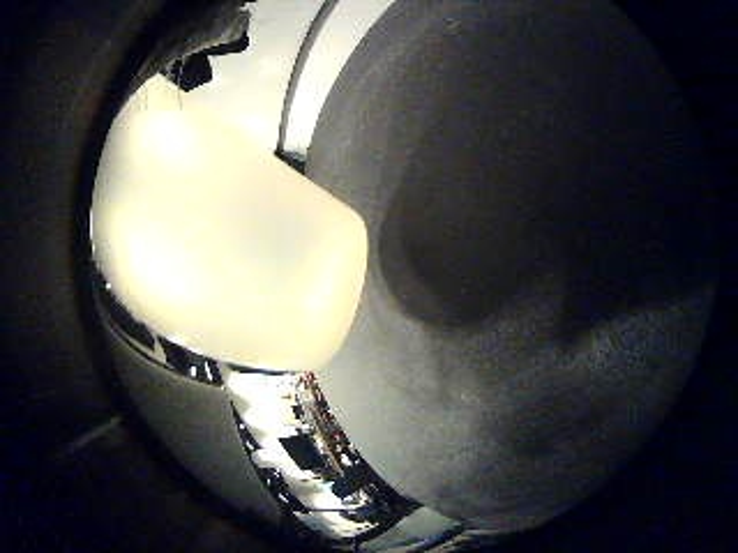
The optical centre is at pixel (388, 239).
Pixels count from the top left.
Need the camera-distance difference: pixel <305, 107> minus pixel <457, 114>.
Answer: Pixel <305, 107> is farther by 45.2cm.
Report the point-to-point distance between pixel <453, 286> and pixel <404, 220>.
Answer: Approximately 4.3cm.
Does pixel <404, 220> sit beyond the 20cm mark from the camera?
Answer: Nope.
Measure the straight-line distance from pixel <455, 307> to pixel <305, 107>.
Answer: About 81.4cm, straight-line.
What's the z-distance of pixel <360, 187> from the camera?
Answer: Looks like 13.8cm.
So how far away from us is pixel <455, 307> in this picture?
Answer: 6.4cm from the camera.
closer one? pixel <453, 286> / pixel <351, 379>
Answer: Pixel <453, 286> is the nearer one.
